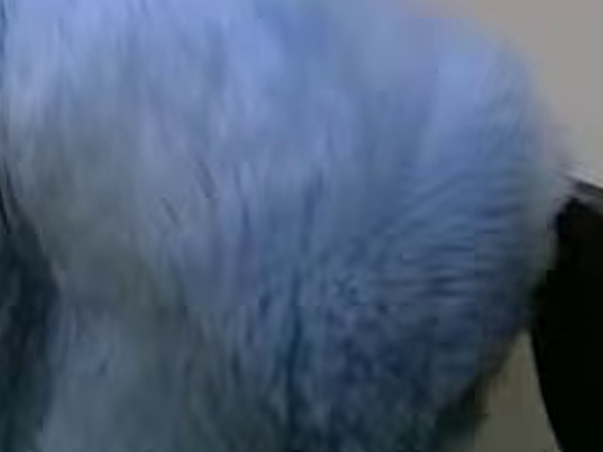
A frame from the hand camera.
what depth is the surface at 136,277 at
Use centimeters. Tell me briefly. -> The distance between the lens and the surface at 136,277 is 11.8 cm.
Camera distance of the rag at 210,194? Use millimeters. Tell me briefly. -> The camera is separated from the rag at 210,194 by 116 mm.
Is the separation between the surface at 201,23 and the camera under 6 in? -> Yes.
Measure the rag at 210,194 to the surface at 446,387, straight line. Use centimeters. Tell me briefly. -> The surface at 446,387 lies at a distance from the rag at 210,194 of about 3.9 cm.
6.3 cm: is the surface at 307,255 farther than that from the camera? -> Yes.
